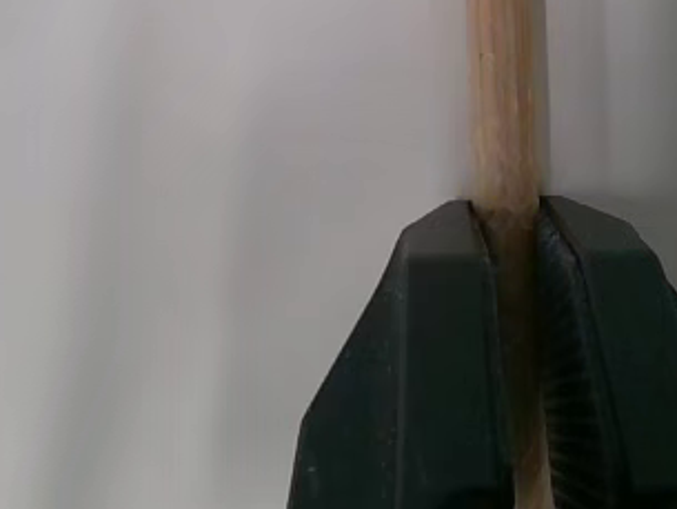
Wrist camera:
- point (422, 296) distance from lens: 7.1 cm
- lens-to-point (38, 121) distance: 11.4 cm
- point (251, 307) distance from lens: 10.4 cm
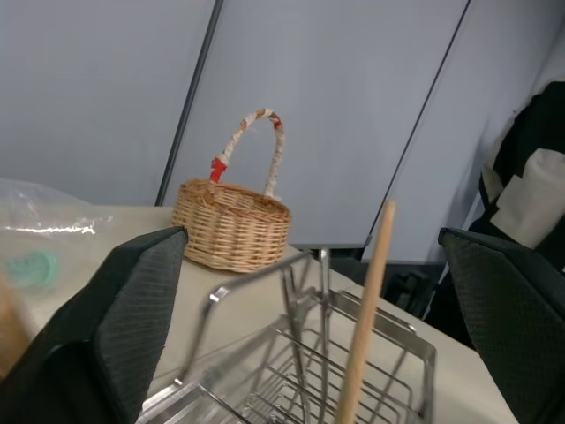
- point (492, 353) distance from lens: 7.6 cm
- lens-to-point (138, 409) distance: 6.9 cm
- point (234, 223) distance from lens: 49.5 cm
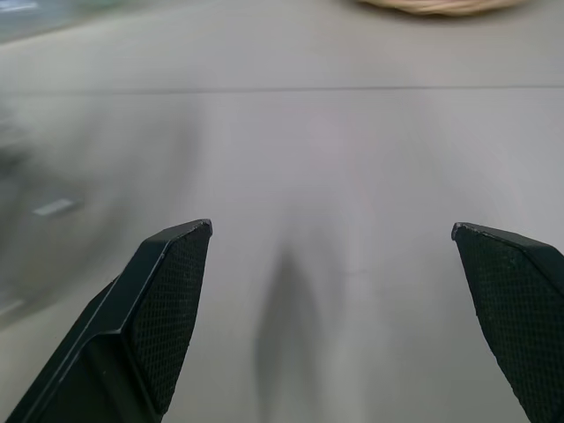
- point (179, 150) distance from lens: 20.8 cm
- lens-to-point (500, 239) distance: 7.9 cm
- point (172, 380) distance from lens: 7.1 cm
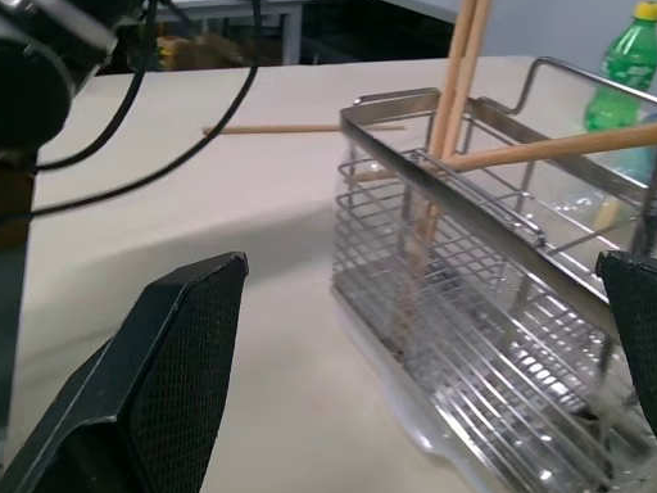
- point (393, 470) distance from lens: 25.7 cm
- lens-to-point (458, 315) distance: 23.1 cm
- point (367, 464) distance from lens: 25.9 cm
